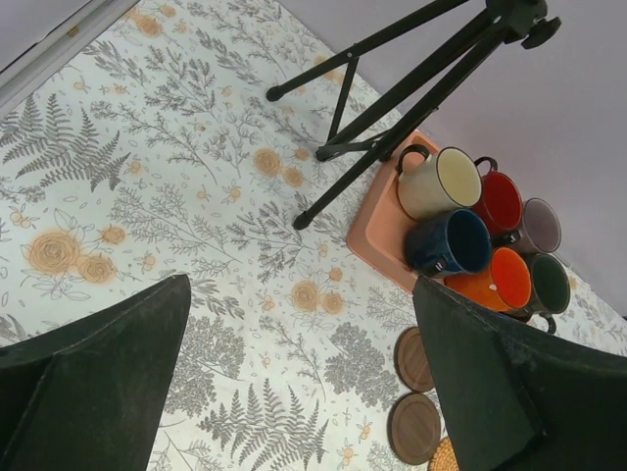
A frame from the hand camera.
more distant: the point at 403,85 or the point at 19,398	The point at 403,85.
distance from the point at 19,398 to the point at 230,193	42.6 cm.
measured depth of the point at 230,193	47.7 cm.
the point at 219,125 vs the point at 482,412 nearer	The point at 482,412.
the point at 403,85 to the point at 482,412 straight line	35.3 cm.
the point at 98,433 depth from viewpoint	8.5 cm.
